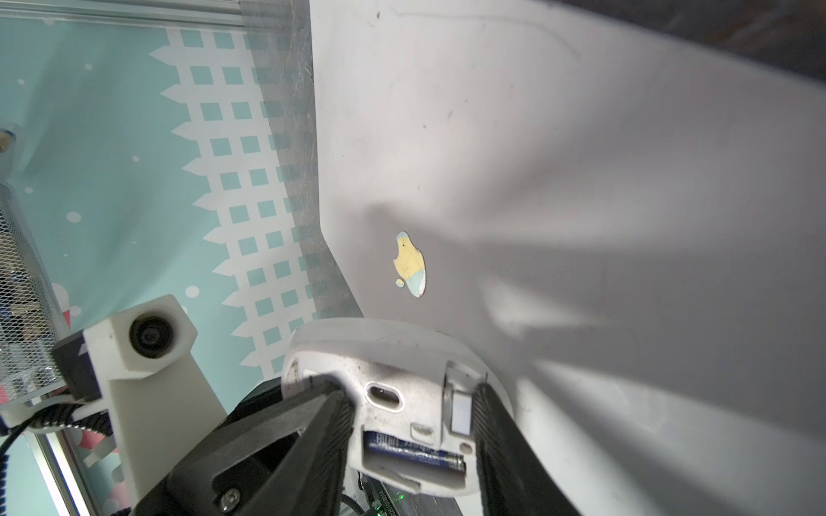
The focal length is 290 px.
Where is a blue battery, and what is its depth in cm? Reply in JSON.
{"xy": [380, 443], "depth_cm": 11.9}
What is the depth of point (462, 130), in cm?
9.8
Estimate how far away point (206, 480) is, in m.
0.119
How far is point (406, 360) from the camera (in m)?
0.107
